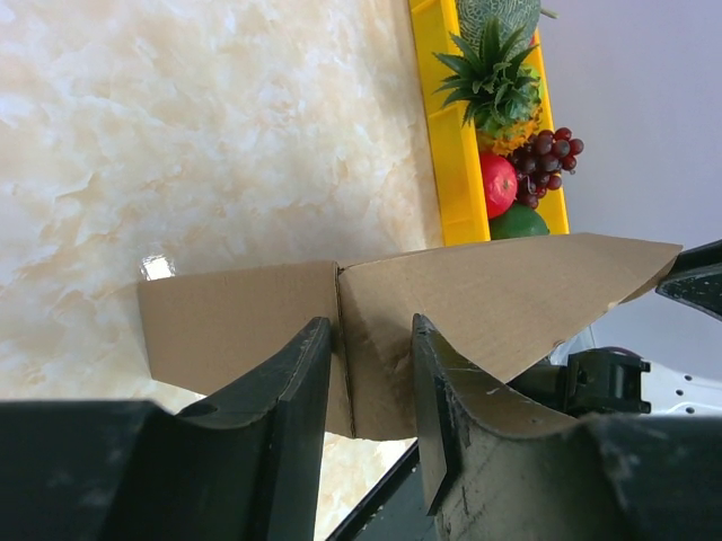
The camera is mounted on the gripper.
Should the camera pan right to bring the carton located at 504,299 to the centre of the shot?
yes
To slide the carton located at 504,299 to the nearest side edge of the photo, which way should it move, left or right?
right
